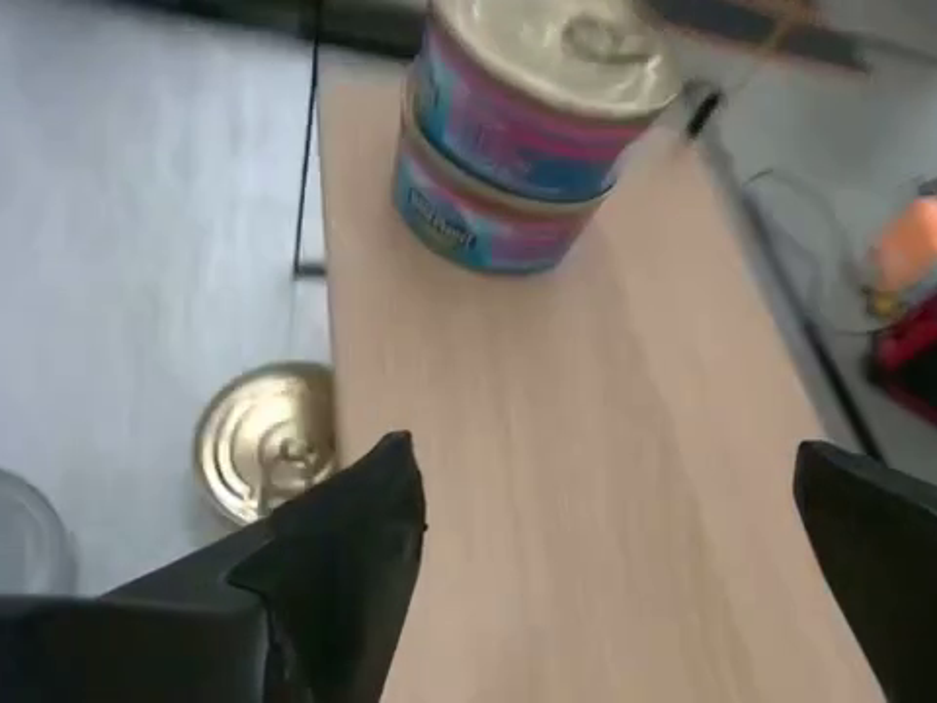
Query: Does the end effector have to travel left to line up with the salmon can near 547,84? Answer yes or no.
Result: Yes
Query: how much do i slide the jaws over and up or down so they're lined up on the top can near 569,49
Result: Left 0.9 cm / up 7.6 cm
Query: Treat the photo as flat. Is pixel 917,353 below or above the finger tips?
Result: Above
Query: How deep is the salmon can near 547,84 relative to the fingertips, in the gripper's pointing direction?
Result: Approximately 10.6 cm
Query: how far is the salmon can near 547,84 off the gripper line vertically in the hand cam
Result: Up 6.5 cm
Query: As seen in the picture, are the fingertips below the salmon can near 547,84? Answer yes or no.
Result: Yes
